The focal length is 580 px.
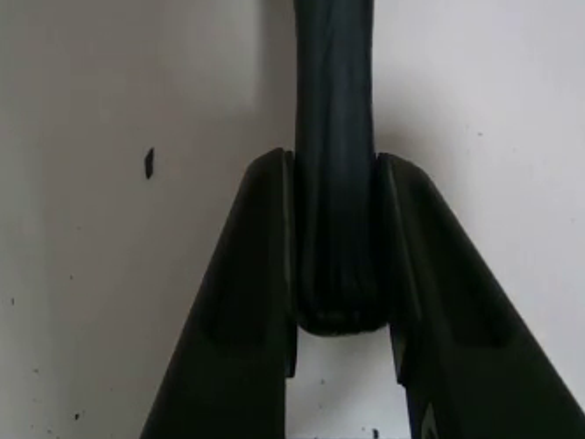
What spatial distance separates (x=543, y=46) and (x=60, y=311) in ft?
0.502

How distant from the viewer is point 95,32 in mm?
148

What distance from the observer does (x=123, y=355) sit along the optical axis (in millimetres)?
147

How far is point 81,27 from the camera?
0.148 meters

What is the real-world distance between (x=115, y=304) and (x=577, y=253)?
130 millimetres

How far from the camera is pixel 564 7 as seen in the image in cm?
16.6

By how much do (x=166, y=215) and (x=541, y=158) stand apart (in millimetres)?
109

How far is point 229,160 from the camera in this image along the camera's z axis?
0.152 meters

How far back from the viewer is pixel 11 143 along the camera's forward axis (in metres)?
0.145

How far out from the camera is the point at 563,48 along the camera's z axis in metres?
0.167

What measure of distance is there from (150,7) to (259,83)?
3.5 cm

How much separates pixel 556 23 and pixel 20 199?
157 mm

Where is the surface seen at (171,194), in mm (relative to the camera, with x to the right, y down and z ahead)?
(-32, -7, 150)

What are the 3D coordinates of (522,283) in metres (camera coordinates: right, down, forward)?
(0.065, 0.018, 0.164)

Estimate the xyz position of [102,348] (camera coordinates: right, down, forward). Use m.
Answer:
(-0.048, 0.032, 0.146)

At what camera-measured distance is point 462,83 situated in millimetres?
163

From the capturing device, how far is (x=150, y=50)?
151mm

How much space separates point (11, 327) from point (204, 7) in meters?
0.096
